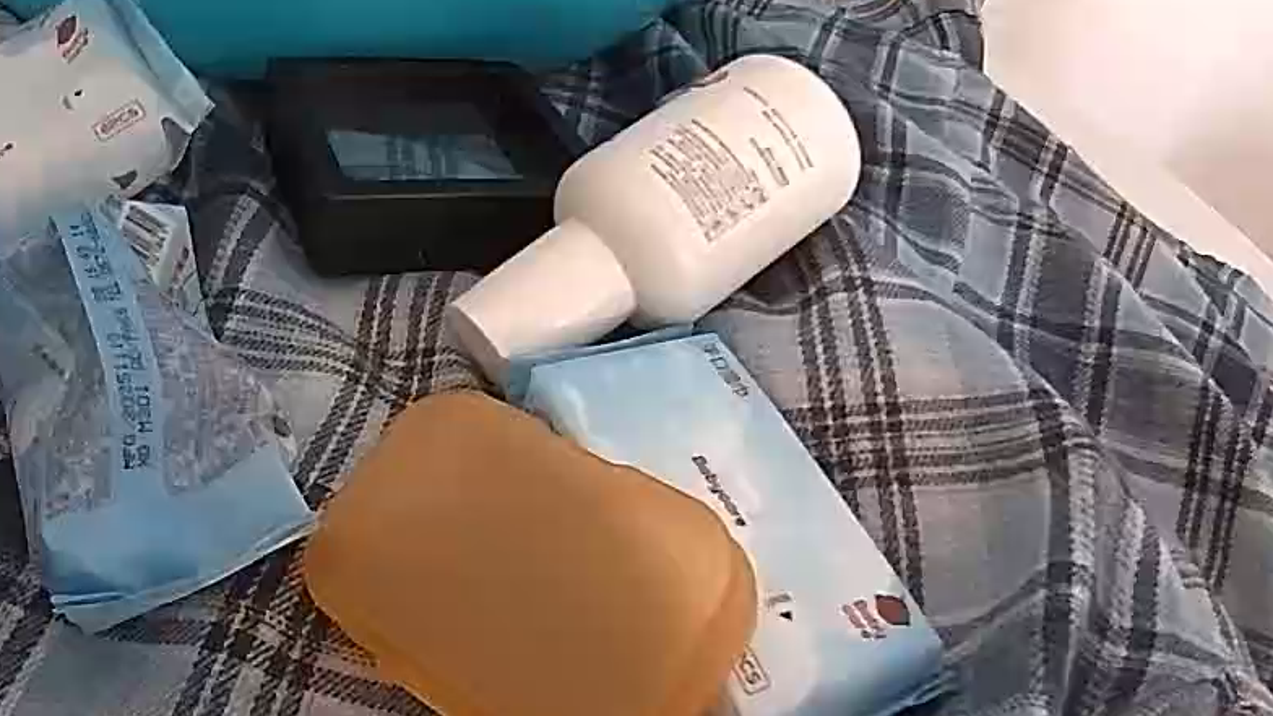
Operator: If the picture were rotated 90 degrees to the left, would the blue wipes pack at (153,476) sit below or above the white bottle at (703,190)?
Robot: below
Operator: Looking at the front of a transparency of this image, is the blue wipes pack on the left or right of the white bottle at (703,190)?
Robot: left
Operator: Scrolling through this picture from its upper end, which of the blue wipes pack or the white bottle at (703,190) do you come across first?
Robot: the white bottle
